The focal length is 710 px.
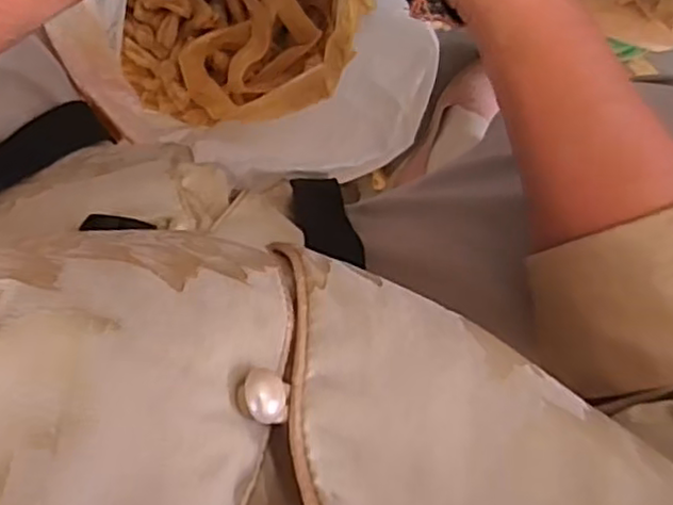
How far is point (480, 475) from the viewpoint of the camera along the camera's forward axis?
0.192 metres

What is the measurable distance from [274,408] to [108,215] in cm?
16.2

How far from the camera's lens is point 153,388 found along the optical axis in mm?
149

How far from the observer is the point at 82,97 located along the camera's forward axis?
18.19 inches

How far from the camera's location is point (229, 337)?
169 millimetres

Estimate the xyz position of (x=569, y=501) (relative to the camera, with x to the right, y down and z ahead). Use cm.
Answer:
(6.1, 6.2, 19.7)

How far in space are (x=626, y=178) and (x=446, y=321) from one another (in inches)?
4.78

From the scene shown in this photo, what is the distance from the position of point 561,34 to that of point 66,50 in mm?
344

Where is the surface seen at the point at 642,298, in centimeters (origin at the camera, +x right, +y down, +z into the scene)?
(12.1, 1.6, 28.4)

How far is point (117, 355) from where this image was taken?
14.8 centimetres

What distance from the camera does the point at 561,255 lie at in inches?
12.17

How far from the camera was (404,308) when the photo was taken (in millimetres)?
206

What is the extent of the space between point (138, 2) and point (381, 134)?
286 mm

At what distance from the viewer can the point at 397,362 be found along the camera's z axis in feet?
0.627

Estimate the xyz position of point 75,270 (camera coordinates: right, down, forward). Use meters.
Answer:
(-0.057, 0.002, 0.162)

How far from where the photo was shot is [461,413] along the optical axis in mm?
195
